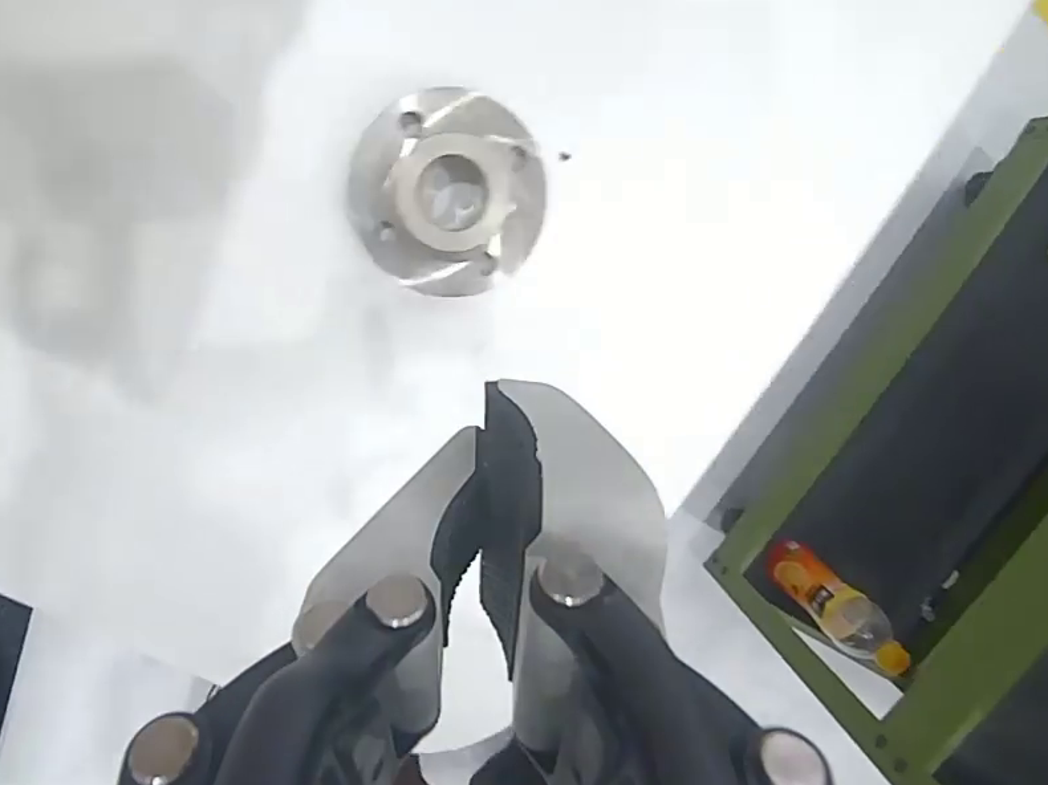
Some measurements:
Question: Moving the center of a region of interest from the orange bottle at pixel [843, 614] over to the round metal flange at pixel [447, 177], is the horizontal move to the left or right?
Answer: left

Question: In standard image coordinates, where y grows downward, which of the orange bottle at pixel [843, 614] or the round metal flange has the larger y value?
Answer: the orange bottle

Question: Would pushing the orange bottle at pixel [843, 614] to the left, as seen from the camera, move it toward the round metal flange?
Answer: yes

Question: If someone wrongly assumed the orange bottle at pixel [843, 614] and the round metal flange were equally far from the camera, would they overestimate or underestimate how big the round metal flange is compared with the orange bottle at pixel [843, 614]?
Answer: overestimate

